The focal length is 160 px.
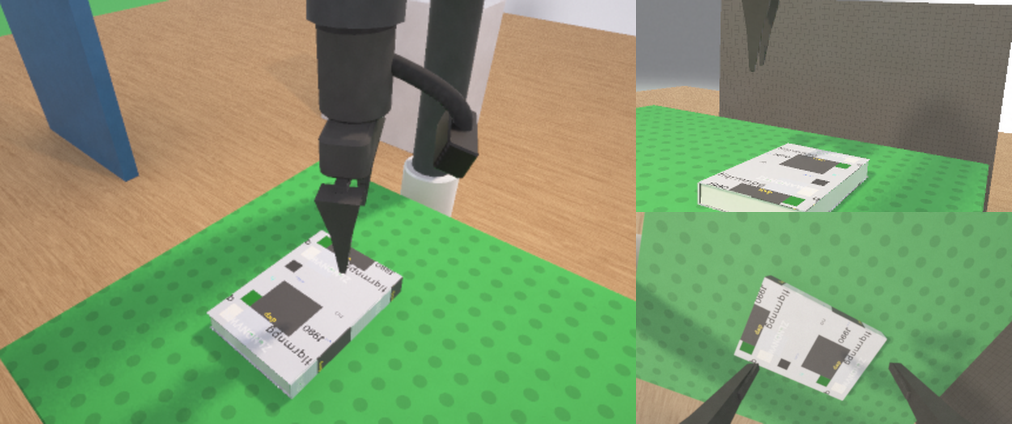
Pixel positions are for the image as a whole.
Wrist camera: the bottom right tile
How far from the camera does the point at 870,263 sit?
0.732 feet

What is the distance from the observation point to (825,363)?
0.808 feet

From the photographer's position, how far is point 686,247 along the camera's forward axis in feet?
0.713

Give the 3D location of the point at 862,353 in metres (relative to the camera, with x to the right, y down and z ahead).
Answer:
(0.058, 0.053, 0.241)

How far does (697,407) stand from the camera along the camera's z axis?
1322mm

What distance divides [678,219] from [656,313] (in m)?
0.144

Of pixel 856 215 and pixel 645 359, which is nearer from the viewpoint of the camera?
pixel 856 215

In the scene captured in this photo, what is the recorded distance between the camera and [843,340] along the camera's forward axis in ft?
0.766

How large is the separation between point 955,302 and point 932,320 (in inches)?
1.60

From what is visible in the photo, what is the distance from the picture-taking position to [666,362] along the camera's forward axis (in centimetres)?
27.6

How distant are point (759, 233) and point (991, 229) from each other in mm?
300

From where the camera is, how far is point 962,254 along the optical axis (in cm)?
21.9

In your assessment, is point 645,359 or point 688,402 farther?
point 688,402

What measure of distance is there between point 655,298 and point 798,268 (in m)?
0.218

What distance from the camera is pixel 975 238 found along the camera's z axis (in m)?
0.213

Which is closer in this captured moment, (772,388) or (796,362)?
(796,362)

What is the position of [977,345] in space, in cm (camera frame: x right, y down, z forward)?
(24.9, 4.4, 26.4)
